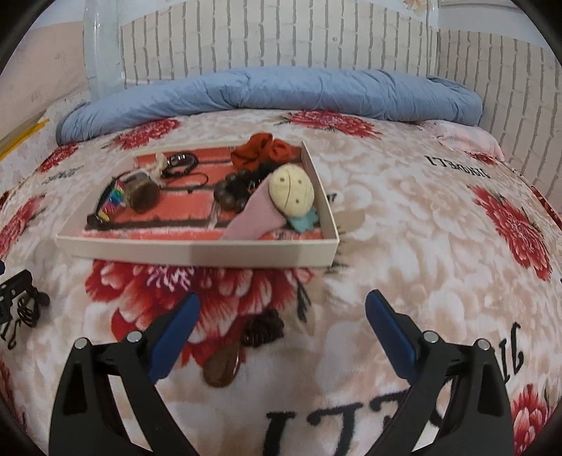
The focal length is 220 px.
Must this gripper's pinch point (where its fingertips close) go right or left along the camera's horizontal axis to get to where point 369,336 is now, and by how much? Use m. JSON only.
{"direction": "right", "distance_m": 0.068}

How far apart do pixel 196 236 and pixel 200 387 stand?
0.149m

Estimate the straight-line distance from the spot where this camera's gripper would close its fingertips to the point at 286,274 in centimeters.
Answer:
6.7

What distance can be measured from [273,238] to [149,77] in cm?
127.3

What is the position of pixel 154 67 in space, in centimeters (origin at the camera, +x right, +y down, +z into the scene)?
(-70.0, -89.4, 77.2)

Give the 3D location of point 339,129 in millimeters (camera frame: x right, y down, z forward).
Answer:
(144, -254, 491)

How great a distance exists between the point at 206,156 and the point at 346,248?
0.282m

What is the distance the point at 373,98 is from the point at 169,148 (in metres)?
0.656

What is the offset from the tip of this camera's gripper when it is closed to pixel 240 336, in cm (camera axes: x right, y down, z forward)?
(-3.2, 4.4, 1.8)

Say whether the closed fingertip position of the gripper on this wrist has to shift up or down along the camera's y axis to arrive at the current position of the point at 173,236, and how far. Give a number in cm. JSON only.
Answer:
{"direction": "up", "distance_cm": 3.0}

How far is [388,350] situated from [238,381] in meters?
0.102

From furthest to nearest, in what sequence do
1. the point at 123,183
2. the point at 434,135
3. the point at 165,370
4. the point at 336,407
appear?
1. the point at 434,135
2. the point at 123,183
3. the point at 336,407
4. the point at 165,370

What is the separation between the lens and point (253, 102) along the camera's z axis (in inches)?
24.59

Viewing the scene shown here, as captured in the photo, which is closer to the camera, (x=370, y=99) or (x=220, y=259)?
(x=220, y=259)

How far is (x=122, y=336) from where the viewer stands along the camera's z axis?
0.427 feet

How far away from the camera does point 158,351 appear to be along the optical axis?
0.209ft

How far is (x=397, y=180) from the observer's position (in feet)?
1.003

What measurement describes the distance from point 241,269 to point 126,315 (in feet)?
0.395

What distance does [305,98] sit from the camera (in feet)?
2.011

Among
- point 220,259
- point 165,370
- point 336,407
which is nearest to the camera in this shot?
point 165,370

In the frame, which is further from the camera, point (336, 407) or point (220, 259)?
point (220, 259)

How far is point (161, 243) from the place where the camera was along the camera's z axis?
0.536 ft

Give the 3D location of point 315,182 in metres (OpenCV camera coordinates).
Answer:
(0.041, -0.058, 0.259)

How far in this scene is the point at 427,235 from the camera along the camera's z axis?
0.219 m

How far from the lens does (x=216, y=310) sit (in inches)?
6.45

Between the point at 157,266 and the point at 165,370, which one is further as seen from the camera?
the point at 157,266

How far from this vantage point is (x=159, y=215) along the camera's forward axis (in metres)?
0.239
